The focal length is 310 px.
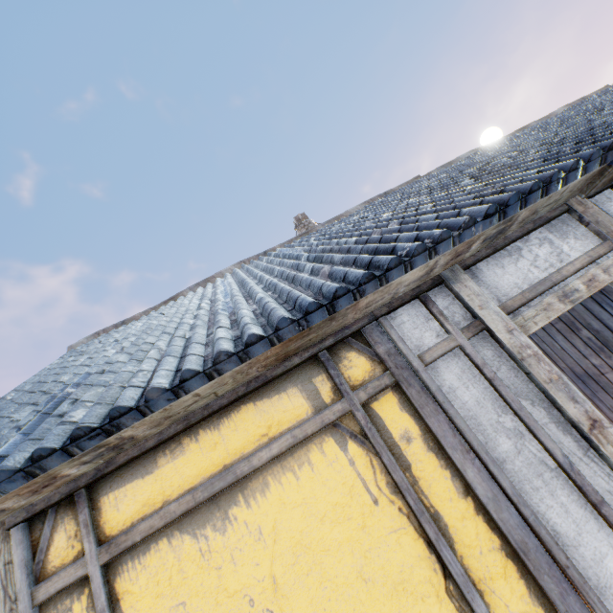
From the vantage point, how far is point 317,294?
6.55 feet

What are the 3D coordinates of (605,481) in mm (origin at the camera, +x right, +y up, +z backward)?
(1785, -1043, -1828)

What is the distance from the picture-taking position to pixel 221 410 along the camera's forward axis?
213cm

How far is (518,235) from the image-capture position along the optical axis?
2561mm

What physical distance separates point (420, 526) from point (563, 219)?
2.71 metres

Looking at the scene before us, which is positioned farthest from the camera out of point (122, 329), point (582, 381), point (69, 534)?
point (122, 329)

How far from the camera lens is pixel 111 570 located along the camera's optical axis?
1777 millimetres

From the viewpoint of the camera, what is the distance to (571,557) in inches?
66.4

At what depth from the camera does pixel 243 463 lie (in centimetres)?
195

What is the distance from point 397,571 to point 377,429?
0.73 meters

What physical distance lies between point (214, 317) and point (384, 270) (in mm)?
1631

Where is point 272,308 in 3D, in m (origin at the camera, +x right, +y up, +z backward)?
(-0.21, -0.01, -1.92)

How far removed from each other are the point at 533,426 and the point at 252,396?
184cm

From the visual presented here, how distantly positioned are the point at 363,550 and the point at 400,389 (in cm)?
95

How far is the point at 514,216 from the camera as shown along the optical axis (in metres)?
2.13

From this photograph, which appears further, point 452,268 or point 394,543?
point 452,268

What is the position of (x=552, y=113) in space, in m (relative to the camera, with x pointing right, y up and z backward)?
(5.96, 4.68, -7.44)

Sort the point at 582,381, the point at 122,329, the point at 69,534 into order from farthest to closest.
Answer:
1. the point at 122,329
2. the point at 582,381
3. the point at 69,534

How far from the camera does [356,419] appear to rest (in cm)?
204

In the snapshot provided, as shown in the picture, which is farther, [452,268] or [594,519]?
[452,268]

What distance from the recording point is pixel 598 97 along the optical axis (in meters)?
6.71

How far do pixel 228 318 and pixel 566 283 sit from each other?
267cm

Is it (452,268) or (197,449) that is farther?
(452,268)
